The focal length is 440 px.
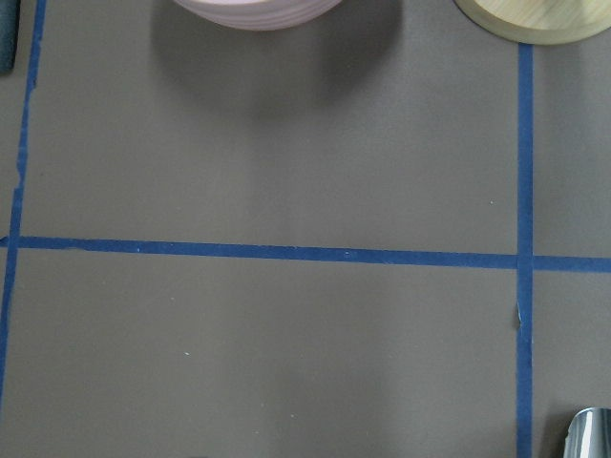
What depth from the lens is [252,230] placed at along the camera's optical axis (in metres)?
0.337

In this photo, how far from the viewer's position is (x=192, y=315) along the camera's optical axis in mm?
338

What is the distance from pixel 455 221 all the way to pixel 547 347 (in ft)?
0.342

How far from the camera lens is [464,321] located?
0.309 m

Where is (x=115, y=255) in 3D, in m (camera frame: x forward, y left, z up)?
(0.352, 0.152, -0.022)

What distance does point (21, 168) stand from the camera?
14.66 inches

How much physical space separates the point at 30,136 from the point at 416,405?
0.377m

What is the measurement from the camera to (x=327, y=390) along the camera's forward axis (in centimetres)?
31.8

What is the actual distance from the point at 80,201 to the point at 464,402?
0.331 meters

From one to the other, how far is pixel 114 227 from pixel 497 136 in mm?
301

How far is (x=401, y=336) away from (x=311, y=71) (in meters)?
0.210

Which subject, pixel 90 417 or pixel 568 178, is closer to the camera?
pixel 568 178

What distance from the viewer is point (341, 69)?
0.339 meters

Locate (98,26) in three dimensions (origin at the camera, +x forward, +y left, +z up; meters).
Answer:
(0.374, 0.177, 0.171)

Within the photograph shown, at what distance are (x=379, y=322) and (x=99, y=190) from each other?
0.246 m

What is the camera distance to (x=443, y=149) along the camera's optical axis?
32.2 cm

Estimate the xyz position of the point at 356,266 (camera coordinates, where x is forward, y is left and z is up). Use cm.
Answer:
(32.3, -3.7, -2.9)

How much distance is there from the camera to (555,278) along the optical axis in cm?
30.2

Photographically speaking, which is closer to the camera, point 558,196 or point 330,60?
point 558,196

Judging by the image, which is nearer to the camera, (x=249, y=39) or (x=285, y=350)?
(x=285, y=350)

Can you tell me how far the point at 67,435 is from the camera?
0.345m
